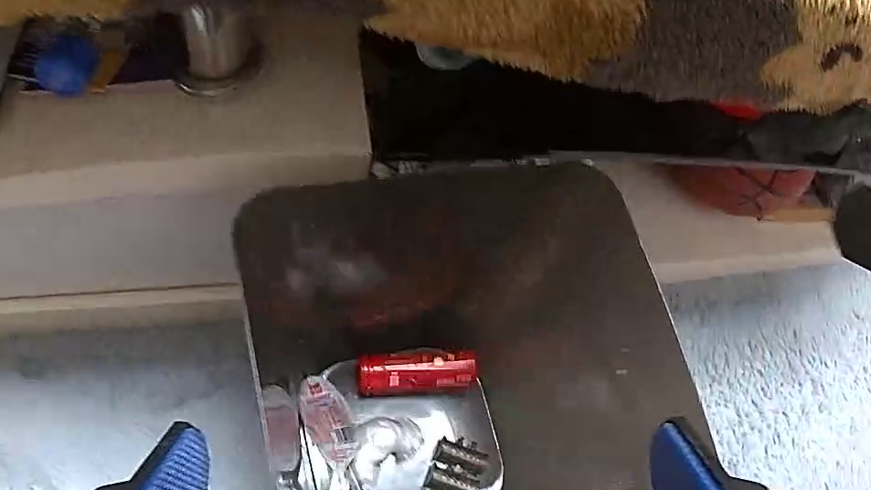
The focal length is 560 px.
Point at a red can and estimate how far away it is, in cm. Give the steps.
Position in the image: (419, 372)
Edge pixels: (358, 376), (476, 368)
Size in pixels = √((476 - 358)² + (376 - 368)²) = 118 px
Real size ≈ 9.2 cm
Depth = focal length × real size / size in pixels = 560 × 9.2 / 118 = 43.7 cm
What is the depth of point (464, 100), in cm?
30.4
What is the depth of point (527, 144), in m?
0.303
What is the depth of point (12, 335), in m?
0.385
